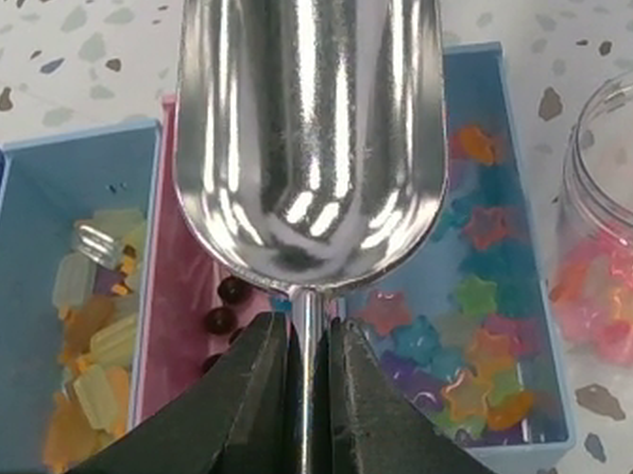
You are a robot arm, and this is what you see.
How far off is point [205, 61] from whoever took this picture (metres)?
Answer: Somewhere near 0.166 m.
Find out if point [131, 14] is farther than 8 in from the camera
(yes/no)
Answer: Yes
